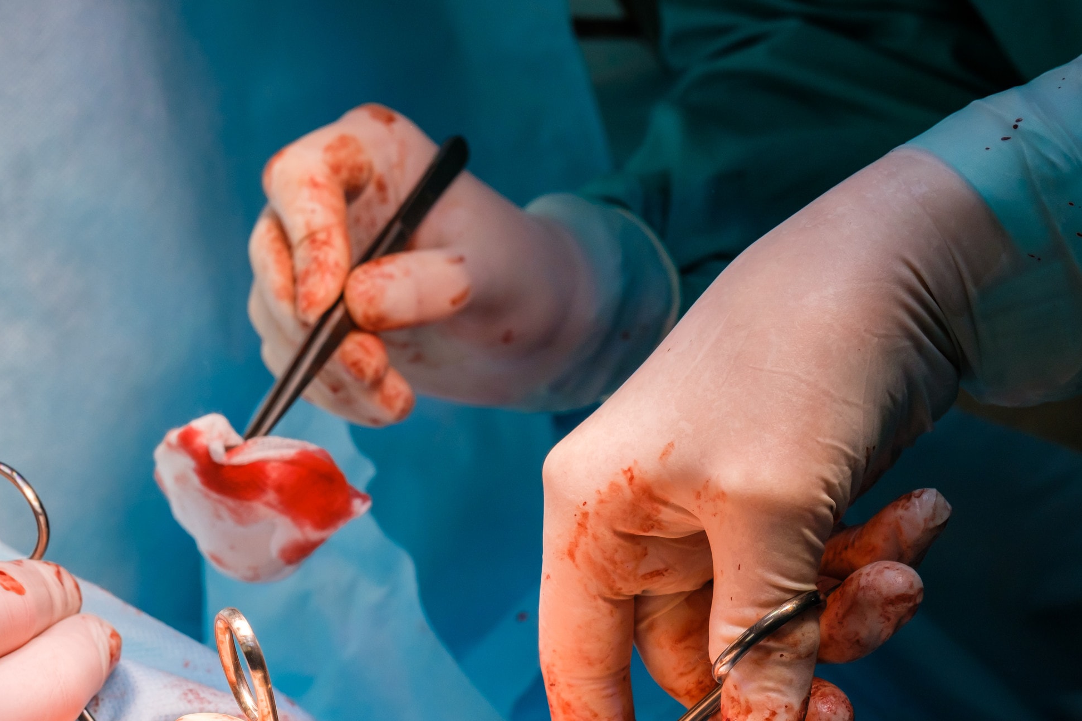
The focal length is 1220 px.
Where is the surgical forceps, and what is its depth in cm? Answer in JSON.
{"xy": [338, 312], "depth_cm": 37.7}
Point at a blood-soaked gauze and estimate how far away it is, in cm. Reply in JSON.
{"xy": [254, 495], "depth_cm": 37.6}
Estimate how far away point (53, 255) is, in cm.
43.0
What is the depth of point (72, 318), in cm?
43.5
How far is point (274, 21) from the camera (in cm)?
45.8
